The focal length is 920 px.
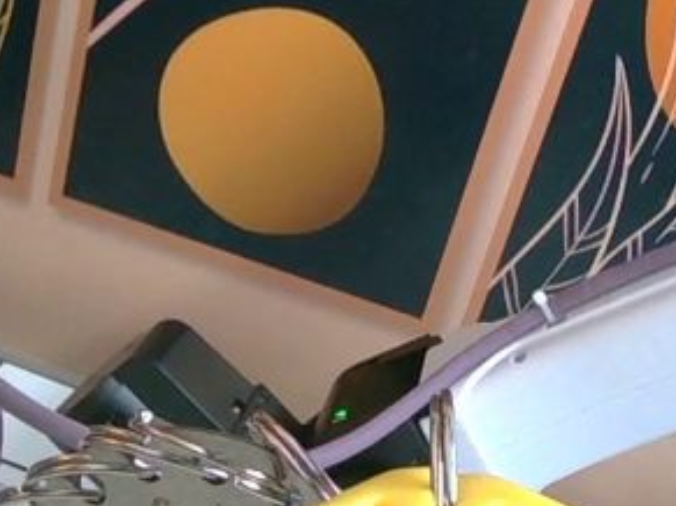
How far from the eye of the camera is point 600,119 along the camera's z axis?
25.10 inches

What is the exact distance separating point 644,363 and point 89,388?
0.220 meters

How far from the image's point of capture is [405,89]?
0.665 meters

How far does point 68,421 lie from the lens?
378 mm

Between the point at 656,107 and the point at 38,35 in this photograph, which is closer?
the point at 656,107

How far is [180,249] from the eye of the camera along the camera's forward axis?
75.7cm

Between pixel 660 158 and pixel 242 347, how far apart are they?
366 millimetres

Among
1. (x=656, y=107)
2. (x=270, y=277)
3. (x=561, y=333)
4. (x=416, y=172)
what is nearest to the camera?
(x=561, y=333)

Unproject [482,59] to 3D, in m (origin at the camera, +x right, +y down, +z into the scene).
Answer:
(0.103, -0.139, 0.642)

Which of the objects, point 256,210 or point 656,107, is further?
point 256,210

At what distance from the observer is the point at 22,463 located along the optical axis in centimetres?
64.6

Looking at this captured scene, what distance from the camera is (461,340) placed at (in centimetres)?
37.6

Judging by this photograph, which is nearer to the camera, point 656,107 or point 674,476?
point 656,107

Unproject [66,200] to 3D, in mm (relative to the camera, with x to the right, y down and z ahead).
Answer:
(-219, -44, 768)

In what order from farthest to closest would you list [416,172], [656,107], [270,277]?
[270,277]
[416,172]
[656,107]

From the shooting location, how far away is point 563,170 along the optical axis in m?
0.658

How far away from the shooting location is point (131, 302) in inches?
31.02

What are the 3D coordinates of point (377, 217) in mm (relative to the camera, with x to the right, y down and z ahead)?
(31, -28, 708)

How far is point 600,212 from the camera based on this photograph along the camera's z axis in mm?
663

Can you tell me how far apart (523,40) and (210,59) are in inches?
9.21

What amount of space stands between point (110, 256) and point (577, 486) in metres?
0.426

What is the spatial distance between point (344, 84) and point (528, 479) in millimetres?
399

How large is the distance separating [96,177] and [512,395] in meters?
0.506
